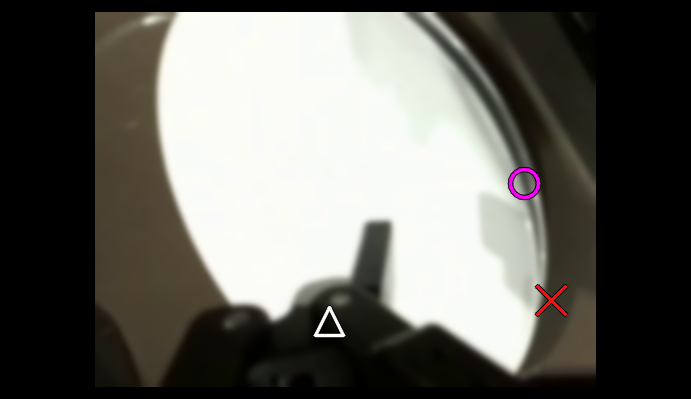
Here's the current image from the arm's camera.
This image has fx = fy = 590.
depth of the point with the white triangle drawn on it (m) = 0.11
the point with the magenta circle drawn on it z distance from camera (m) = 0.19
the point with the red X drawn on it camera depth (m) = 0.22
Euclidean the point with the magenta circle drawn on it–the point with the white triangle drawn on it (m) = 0.10
